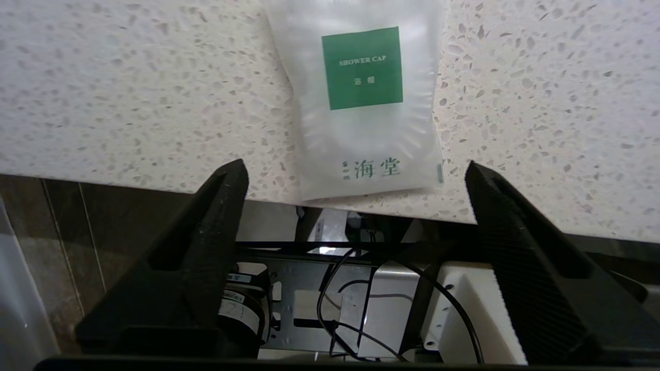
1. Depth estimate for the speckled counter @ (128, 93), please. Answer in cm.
14.9 cm
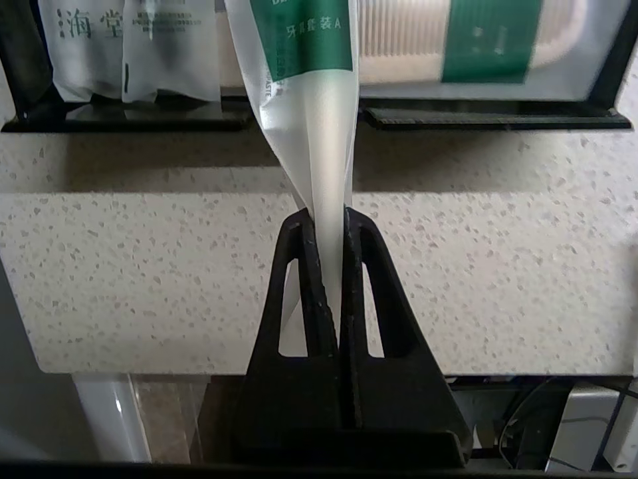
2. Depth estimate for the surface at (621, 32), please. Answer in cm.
14.2 cm
